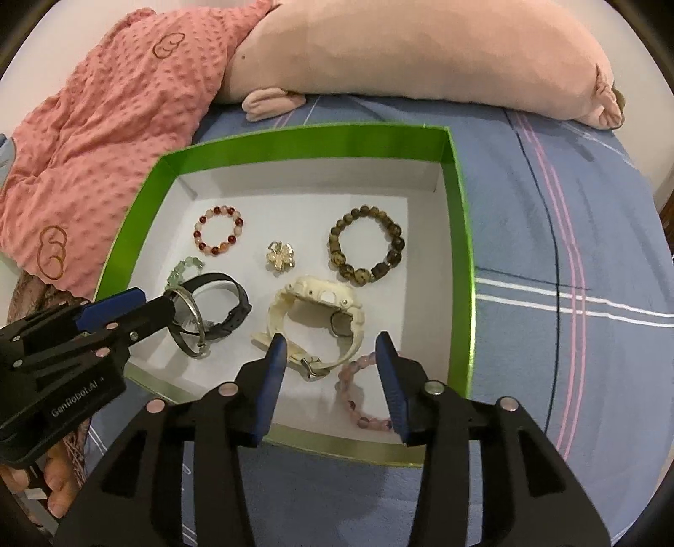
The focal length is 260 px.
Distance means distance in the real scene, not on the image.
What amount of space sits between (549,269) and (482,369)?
0.111 metres

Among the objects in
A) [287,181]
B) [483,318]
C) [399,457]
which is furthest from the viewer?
[287,181]

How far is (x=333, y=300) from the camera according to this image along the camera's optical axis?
0.153 metres

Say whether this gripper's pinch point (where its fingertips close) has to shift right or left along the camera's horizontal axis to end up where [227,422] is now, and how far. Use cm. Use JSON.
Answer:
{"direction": "left", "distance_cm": 3.2}

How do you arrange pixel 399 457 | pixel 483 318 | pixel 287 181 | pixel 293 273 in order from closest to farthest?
pixel 399 457, pixel 483 318, pixel 293 273, pixel 287 181

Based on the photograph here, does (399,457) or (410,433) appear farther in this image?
(399,457)

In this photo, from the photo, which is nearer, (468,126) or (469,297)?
(469,297)

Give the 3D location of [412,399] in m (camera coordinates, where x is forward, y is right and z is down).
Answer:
(0.074, 0.025, 0.040)

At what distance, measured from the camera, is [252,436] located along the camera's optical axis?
6.2 cm

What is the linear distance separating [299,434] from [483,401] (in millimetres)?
131

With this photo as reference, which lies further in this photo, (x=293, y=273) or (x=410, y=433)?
(x=293, y=273)

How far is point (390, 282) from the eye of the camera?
192mm

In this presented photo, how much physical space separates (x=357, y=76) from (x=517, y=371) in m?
0.354

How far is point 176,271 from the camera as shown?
222 mm

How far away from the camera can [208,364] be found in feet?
0.626

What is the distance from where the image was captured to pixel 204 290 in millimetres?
219

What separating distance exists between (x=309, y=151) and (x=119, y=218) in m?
0.223

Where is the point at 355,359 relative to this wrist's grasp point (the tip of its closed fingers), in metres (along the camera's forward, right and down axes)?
(0.044, 0.015, 0.023)

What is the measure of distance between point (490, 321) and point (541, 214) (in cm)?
13.0

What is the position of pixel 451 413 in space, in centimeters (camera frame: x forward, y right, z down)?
(6.3, 3.5, 4.1)

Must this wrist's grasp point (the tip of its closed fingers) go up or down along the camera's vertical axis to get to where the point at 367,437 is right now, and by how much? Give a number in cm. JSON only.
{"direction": "down", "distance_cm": 7.4}

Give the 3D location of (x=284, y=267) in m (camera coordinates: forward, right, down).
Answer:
(0.212, -0.040, -0.006)

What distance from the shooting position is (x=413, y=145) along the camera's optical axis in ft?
0.567

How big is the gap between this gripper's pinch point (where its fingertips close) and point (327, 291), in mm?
36

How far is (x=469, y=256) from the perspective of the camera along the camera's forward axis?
11.4cm

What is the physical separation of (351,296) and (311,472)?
0.133m

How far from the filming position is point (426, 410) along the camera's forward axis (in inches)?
2.74
